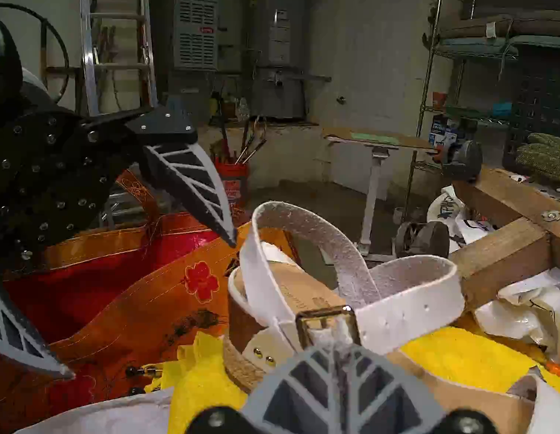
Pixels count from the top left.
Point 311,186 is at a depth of 3.463 m.
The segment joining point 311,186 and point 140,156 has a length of 3.287 m.
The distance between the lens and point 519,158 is 0.408 m.
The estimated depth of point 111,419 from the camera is 0.195 m.
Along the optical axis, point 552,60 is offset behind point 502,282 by 0.241 m.
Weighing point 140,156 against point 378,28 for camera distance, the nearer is point 140,156.
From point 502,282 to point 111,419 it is 0.305 m.
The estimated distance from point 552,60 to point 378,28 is 2.726 m.
